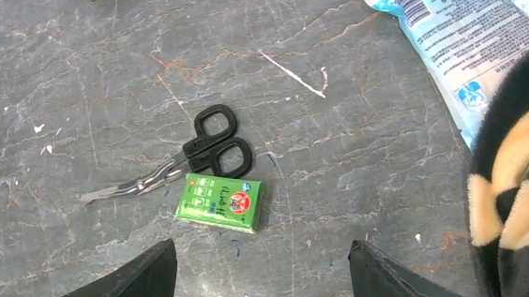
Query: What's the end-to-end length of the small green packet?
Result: Best guess, 2.2 inches.
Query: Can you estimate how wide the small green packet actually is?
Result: 1.3 inches wide.
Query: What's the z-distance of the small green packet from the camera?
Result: I'd say 11.2 inches.
